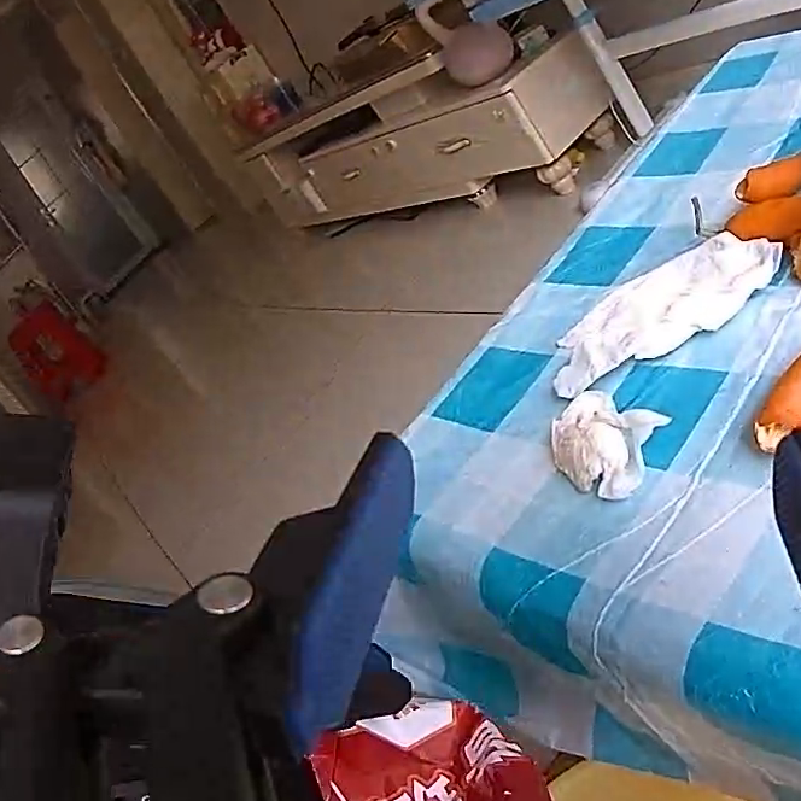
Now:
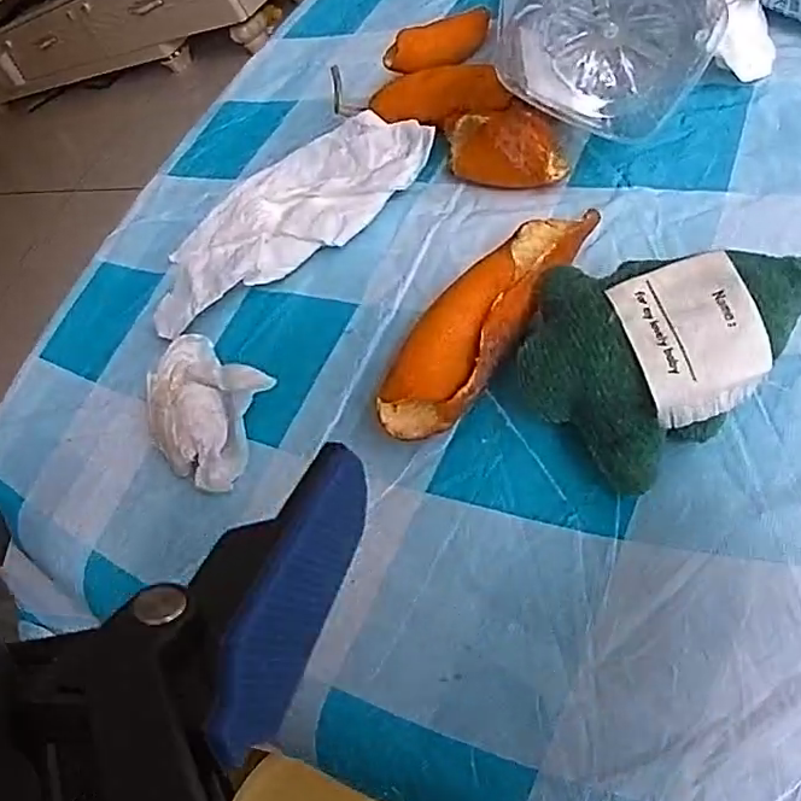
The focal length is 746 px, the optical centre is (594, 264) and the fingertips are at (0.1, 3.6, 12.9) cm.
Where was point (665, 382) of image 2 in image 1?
out of view
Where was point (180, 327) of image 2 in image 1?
[579, 388]
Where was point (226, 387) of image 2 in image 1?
[628, 425]
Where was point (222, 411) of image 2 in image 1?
[624, 442]
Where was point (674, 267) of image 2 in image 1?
out of view
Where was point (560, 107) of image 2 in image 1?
out of view
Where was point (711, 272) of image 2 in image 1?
out of view
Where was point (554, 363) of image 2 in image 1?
out of view
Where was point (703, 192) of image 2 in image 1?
out of view
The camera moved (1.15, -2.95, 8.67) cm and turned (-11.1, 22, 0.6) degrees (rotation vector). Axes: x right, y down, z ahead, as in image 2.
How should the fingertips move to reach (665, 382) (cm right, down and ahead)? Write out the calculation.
Same point in image 1: out of view, so can't triangulate
Depth by eye ≈ 16.2 cm
Right of the camera = (x - centre x) · depth / focal length = (665 - 594) · 16.2 / 746 = 1.5 cm
Down from the camera = (y - centre y) · depth / focal length = (382 - 264) · 16.2 / 746 = 2.6 cm
From the fingertips = (right, down, depth) - fingertips = (1.5, 2.6, 16.2) - (0.1, 3.6, 12.9) = (1.4, -1.0, 3.3) cm
Between the fingers? no
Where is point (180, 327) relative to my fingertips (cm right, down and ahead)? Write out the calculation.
Same point in image 1: (579, 388)
Lens distortion: too large to triangulate
Depth by eye ≈ 23.6 cm
Right of the camera ≈ -14.8 cm
Down from the camera ≈ 2.2 cm
From the fingertips = (right, down, depth) - fingertips = (-14.8, 2.2, 23.6) - (0.1, 3.6, 12.9) = (-14.9, -1.4, 10.7) cm
Between the fingers? no
